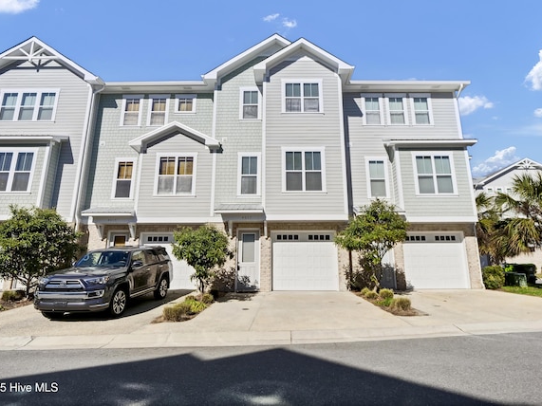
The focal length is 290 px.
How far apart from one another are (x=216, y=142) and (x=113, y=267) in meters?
7.43

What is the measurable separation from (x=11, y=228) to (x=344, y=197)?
1321cm

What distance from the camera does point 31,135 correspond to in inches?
563

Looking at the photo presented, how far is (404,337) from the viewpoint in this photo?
6.33m

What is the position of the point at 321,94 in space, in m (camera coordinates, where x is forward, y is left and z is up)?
(14.29, -2.54, 5.46)

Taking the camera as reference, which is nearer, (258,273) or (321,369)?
(321,369)

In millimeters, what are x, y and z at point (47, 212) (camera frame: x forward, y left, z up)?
(11817, 9117, -405)

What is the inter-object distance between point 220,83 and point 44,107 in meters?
9.34

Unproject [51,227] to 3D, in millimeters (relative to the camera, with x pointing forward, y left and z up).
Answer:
(11538, 8752, -964)

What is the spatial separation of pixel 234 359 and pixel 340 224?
359 inches

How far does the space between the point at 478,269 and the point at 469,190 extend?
12.2 ft

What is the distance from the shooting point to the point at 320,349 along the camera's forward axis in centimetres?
561

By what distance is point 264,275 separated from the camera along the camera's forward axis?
12835 millimetres

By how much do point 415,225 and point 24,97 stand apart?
2108cm

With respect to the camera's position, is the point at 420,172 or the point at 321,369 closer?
the point at 321,369

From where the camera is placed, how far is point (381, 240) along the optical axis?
10.8 m

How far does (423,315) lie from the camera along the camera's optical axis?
807cm

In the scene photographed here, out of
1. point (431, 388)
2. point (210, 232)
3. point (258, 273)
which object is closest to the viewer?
point (431, 388)

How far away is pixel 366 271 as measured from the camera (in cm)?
1272

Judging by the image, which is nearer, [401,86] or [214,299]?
[214,299]

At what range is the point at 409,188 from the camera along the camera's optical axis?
530 inches

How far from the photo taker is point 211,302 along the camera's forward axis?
415 inches

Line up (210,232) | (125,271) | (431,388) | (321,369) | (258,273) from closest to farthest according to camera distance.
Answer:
(431,388) < (321,369) < (125,271) < (210,232) < (258,273)
